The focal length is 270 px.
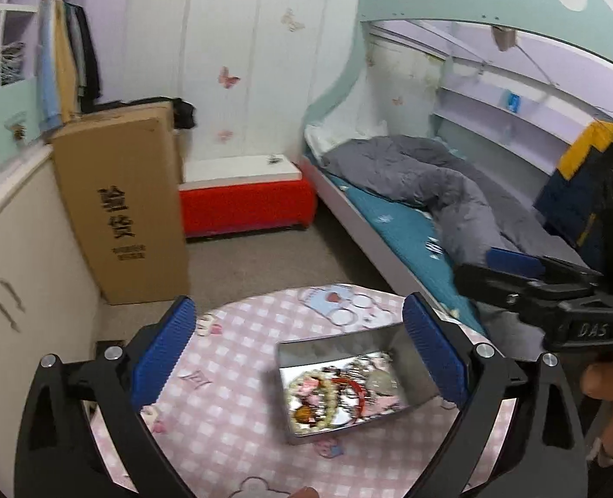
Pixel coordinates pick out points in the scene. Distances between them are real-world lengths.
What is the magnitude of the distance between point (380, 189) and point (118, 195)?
44.28 inches

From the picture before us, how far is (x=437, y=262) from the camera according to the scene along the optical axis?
0.91m

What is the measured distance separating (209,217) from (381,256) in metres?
0.88

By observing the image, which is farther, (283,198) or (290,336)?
(283,198)

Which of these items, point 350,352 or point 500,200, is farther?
point 500,200

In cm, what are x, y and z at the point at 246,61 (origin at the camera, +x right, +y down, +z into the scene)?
(-32.7, -102.8, 117.5)

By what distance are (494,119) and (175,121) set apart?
1.98m

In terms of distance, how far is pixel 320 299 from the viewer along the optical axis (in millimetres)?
363

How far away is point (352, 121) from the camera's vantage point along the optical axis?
164.5 centimetres

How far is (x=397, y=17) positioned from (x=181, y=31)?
113.2 centimetres

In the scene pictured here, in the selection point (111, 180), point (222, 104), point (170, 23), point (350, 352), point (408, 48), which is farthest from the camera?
point (408, 48)

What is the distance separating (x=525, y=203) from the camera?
4.268 feet

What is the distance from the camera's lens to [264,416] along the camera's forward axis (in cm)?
23.3

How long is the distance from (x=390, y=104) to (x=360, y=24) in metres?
0.64

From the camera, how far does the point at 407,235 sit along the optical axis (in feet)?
3.35

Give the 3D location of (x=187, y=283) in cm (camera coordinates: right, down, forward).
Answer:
(-54.1, 17.0, 113.4)

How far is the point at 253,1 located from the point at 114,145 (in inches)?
43.39

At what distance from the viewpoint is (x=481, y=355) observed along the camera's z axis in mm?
67

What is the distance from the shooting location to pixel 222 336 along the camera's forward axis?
299 millimetres

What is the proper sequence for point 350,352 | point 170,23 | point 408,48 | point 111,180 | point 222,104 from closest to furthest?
1. point 350,352
2. point 111,180
3. point 170,23
4. point 222,104
5. point 408,48

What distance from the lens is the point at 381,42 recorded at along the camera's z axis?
4.326 ft

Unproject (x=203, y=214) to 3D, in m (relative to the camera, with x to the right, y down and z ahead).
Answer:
(-0.535, -0.175, 1.305)

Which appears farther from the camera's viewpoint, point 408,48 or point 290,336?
point 408,48
